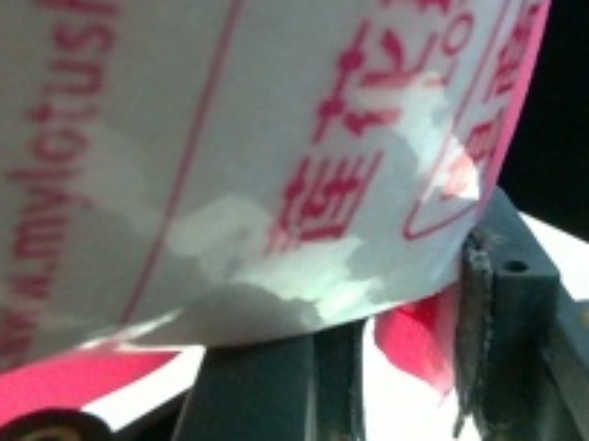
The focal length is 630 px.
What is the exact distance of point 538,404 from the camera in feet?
0.26

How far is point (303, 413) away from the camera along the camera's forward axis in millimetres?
62

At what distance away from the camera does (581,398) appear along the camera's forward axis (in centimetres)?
6.6

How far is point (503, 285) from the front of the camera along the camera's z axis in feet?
0.25

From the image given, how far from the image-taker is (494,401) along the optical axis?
8.1 centimetres

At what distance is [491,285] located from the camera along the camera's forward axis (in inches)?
2.98

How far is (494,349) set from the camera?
7.8 centimetres

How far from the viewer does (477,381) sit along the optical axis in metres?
0.08

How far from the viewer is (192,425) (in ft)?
0.20
